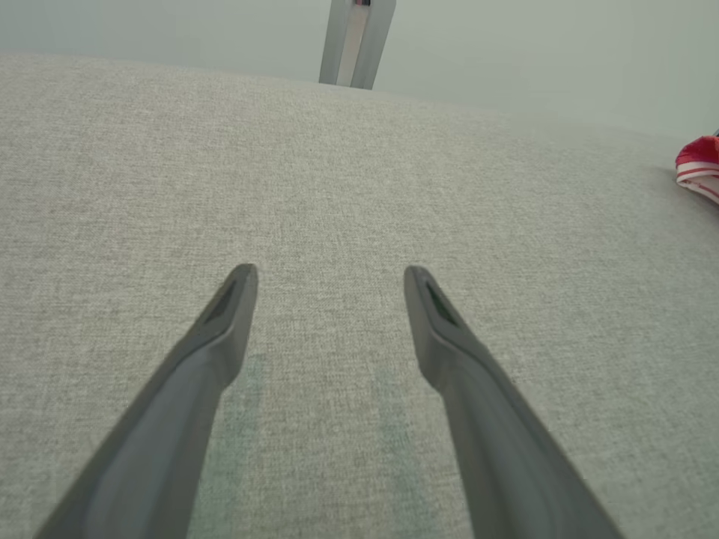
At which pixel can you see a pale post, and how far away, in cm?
[357,40], 57.7 cm

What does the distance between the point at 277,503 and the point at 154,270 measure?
96 mm

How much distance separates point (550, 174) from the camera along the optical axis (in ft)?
0.920

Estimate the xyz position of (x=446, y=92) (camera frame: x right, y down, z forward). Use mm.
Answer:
(161, -328, 676)

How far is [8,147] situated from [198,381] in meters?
0.195

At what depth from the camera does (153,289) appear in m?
0.133

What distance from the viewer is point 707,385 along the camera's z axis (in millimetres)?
182

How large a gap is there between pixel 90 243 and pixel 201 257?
0.150 feet

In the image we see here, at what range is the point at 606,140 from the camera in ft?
1.288

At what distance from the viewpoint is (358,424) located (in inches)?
4.90

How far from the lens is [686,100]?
85.2 cm

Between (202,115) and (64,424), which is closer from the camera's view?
(64,424)

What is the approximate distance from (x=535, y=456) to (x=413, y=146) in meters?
0.231

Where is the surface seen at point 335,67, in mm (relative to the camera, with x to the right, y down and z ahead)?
(-40, -341, 598)

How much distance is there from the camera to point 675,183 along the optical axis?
1.137ft

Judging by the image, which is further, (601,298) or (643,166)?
(643,166)

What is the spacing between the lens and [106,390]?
0.108 meters

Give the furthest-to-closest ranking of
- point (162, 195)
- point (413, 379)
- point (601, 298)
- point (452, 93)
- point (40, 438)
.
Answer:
1. point (452, 93)
2. point (601, 298)
3. point (162, 195)
4. point (413, 379)
5. point (40, 438)
